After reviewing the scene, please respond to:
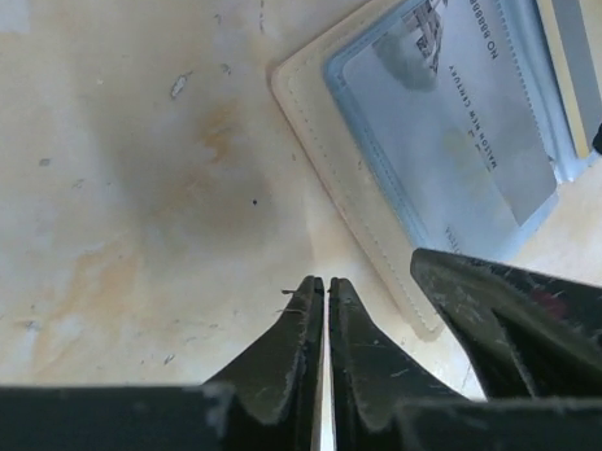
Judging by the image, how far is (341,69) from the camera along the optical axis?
150mm

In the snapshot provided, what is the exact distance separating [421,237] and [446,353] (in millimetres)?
57

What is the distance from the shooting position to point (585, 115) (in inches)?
7.84

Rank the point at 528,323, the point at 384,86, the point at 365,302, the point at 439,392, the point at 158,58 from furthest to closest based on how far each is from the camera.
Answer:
the point at 365,302 > the point at 384,86 > the point at 158,58 > the point at 528,323 > the point at 439,392

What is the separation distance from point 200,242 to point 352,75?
0.061m

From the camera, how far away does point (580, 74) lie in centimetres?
19.2

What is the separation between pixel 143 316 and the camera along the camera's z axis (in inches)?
5.78

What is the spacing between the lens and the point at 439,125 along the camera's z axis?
0.168 metres

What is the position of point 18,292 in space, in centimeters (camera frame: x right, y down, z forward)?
(-6.4, 1.5, 13.1)

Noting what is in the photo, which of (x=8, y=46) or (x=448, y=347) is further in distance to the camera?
(x=448, y=347)

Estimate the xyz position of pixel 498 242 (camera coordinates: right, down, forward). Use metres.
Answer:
(0.069, 0.006, 0.192)

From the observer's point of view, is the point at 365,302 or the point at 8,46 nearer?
the point at 8,46

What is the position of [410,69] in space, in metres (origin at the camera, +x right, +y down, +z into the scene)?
(0.031, -0.045, 0.158)

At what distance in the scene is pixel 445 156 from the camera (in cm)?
17.2

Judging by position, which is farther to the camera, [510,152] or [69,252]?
[510,152]

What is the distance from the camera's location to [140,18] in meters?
0.128

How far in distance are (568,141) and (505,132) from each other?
1.37 inches

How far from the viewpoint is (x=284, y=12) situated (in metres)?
0.144

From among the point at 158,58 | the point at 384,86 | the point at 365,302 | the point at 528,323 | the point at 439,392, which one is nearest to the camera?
the point at 439,392

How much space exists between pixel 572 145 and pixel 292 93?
0.377 ft

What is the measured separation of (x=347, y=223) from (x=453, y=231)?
0.037 meters

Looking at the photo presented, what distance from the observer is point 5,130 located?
121mm

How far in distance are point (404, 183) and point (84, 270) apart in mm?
92
